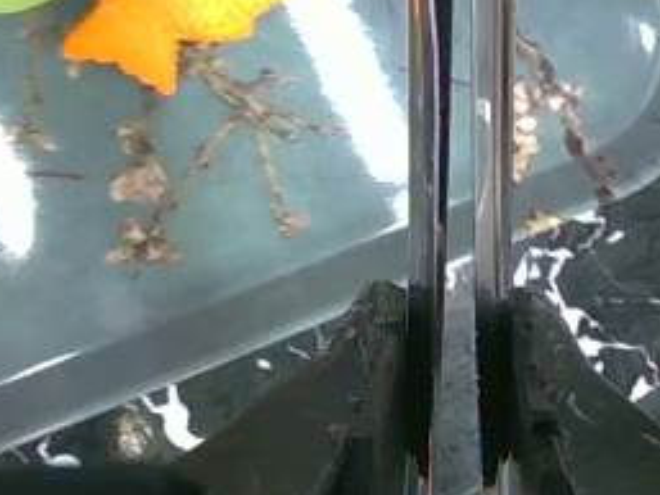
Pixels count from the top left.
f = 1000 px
- nearest pick (the spot at pixel (615,365), the spot at pixel (145,39)): The spot at pixel (145,39).
- less depth (the spot at pixel (111,229) vs the spot at pixel (301,388)): The spot at pixel (301,388).
- the spot at pixel (60,457) camera range: 12.2 in.
- depth of the spot at pixel (312,185): 11.5 in.
- camera-to-spot at pixel (232,175) distance: 11.2 in.
- straight-line distance the spot at pixel (145,39) to the spot at pixel (111,229): 2.3 in.
